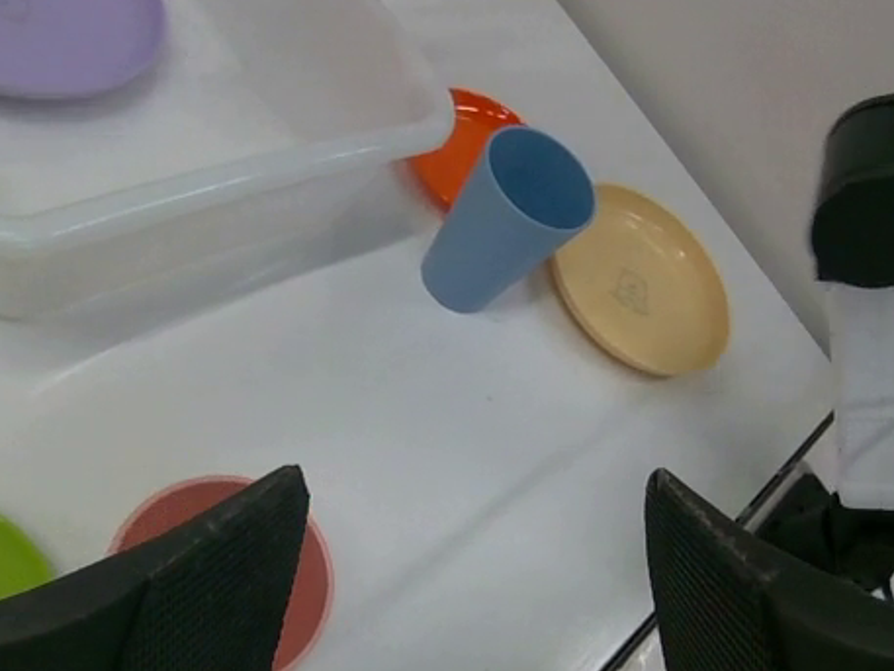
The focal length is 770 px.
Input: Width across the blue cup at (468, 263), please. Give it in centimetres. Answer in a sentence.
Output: The true width of the blue cup at (468, 263) is 7.4 cm.
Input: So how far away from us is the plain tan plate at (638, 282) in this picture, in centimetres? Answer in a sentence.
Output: The plain tan plate at (638, 282) sits 70.7 cm from the camera.
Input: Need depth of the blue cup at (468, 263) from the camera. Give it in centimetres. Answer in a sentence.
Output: The estimated depth of the blue cup at (468, 263) from the camera is 53.6 cm.
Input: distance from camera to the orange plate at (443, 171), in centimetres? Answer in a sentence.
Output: The orange plate at (443, 171) appears at a camera distance of 63.3 cm.
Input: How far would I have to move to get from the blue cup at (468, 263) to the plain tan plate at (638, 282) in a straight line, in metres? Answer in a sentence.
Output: Between the blue cup at (468, 263) and the plain tan plate at (638, 282), the distance is 0.227 m.
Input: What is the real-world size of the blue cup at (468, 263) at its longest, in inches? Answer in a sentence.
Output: Lengthwise, the blue cup at (468, 263) comes in at around 5.4 in.
